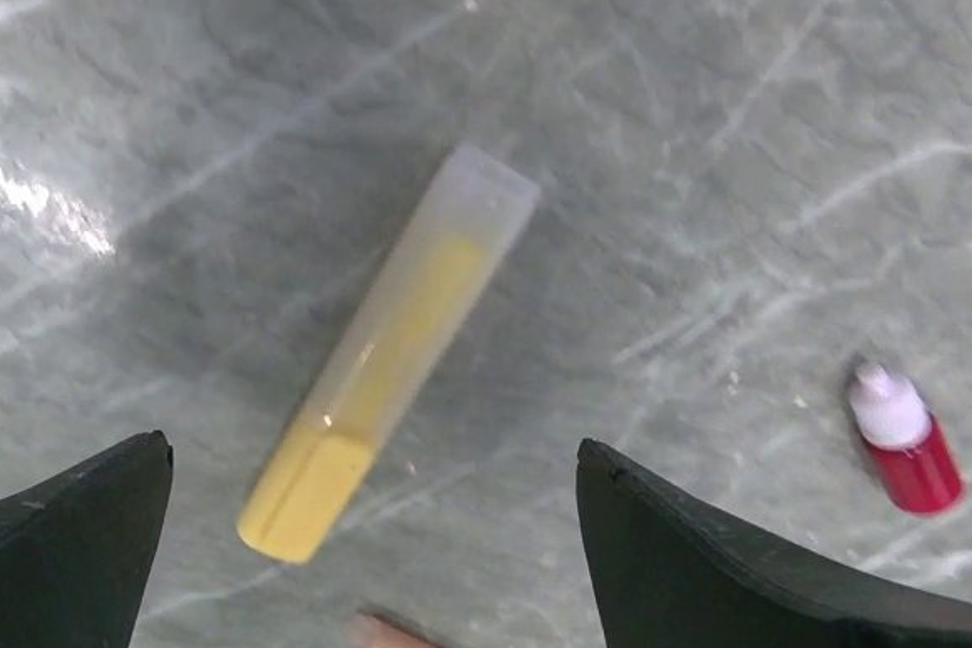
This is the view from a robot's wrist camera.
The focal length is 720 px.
1. How far forward until the jaws are level with the yellow pen at [469, 221]?
4.7cm
